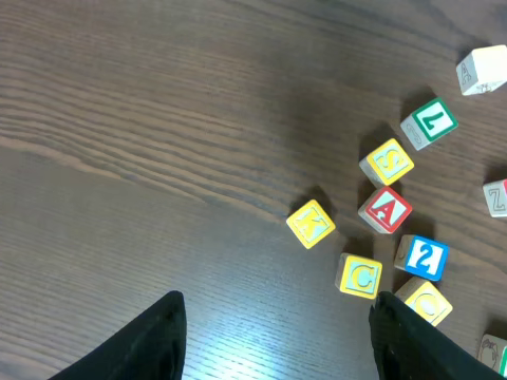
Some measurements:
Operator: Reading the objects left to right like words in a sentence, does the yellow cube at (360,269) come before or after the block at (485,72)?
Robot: before
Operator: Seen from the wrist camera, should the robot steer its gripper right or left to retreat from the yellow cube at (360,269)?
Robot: left
